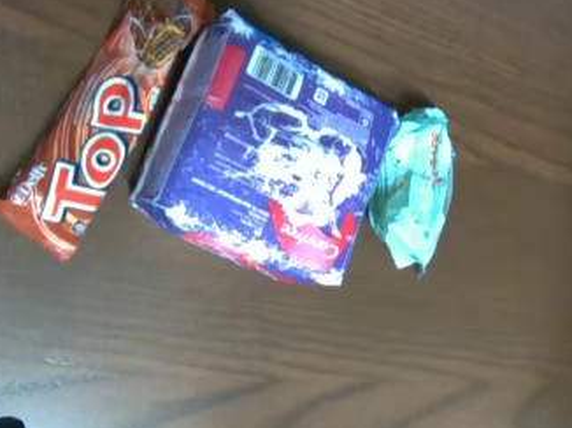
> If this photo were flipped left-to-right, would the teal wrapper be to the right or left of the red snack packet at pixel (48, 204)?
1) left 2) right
1
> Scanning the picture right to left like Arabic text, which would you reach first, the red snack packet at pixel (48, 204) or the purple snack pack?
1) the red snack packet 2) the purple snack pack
2
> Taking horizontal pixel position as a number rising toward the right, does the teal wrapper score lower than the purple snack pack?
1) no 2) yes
1
